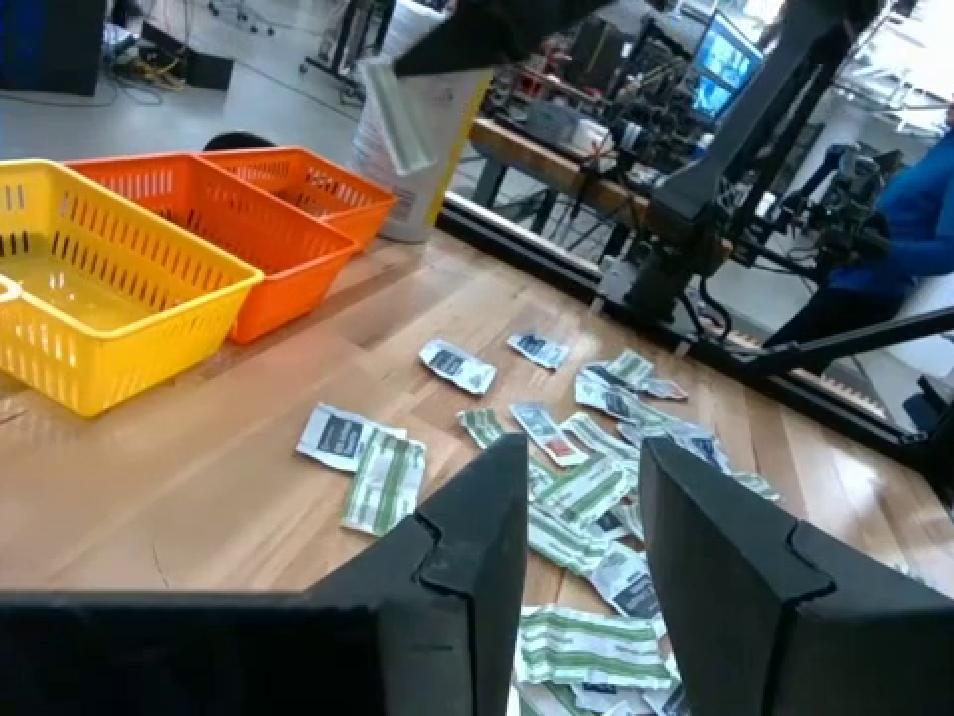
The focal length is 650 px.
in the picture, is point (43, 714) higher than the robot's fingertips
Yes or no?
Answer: no
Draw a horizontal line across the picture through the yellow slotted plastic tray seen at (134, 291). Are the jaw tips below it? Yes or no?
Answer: yes
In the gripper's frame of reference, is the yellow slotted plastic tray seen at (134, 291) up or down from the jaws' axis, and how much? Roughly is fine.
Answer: down by 0.03m
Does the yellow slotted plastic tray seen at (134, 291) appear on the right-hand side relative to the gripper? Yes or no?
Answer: no
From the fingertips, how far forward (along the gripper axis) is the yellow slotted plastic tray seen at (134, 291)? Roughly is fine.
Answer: ~0.27m
